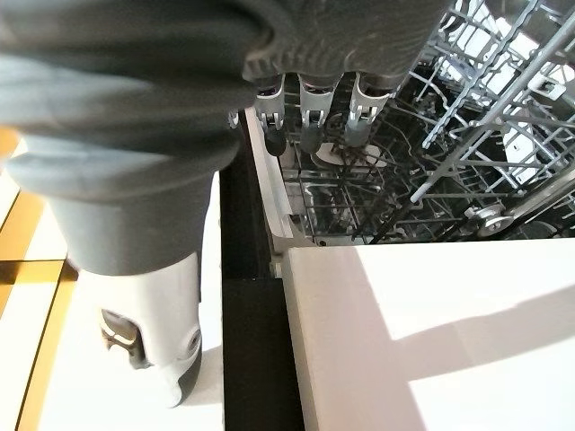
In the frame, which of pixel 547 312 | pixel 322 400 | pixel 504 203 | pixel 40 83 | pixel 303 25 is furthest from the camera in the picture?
pixel 504 203

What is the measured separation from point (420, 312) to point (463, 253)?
5.4cm

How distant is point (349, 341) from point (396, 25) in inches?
4.48

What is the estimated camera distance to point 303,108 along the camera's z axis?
0.155 meters

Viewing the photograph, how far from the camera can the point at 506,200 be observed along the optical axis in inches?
11.30

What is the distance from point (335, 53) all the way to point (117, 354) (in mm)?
100

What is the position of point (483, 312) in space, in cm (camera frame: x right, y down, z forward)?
(10.8, 4.3, 14.7)

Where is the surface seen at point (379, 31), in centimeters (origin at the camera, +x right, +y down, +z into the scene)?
(2.5, -4.8, 6.9)

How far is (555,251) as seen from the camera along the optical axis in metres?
0.184

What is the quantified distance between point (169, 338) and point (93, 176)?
0.049m

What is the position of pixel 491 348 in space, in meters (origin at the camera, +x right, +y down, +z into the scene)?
(0.104, 0.057, 0.136)

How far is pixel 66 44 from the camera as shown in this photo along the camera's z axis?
39mm

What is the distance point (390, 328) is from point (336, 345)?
2.9cm

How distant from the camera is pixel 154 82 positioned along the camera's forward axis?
4.5 centimetres

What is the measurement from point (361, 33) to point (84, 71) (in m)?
0.060

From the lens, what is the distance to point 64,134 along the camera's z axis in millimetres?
45

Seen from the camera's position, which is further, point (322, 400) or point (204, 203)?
point (322, 400)

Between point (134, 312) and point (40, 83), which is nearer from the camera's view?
point (40, 83)

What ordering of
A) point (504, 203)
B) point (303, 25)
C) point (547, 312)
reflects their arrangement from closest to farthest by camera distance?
point (303, 25)
point (547, 312)
point (504, 203)

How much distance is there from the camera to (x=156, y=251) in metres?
0.060

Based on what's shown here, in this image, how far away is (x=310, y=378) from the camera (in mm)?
115

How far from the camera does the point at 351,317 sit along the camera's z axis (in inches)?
5.19
